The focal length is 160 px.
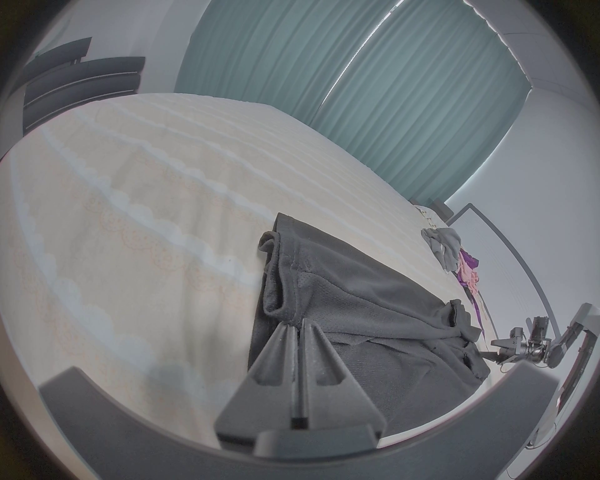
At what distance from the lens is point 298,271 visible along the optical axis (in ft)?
0.362

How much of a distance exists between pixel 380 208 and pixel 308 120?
133.5cm

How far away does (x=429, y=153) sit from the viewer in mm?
1228

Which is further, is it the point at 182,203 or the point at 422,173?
the point at 422,173

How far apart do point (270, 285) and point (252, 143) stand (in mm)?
283

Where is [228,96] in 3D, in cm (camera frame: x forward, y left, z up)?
(122.9, 71.7, 145.9)

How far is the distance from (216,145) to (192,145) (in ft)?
0.122

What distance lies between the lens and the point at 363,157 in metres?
1.419

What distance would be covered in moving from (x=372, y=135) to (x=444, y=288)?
1.460 m

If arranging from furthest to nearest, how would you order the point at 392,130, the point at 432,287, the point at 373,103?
the point at 392,130 → the point at 373,103 → the point at 432,287

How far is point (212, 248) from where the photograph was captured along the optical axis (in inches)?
4.42

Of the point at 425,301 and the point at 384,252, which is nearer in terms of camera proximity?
the point at 425,301

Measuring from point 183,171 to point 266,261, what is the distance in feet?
0.435

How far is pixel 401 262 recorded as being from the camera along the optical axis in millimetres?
277

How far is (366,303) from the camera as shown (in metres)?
0.128

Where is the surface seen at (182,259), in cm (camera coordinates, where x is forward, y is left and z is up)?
(9.4, 7.8, -1.3)

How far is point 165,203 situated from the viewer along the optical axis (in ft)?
0.358

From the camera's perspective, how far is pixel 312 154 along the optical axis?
44.0 cm

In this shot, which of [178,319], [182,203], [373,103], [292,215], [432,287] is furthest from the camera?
[373,103]

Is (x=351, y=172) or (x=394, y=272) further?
(x=351, y=172)

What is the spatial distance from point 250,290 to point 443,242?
75.2 cm

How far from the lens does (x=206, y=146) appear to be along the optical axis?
0.630 ft

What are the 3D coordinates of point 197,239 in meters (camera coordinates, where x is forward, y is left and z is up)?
(0.109, 0.076, 0.001)
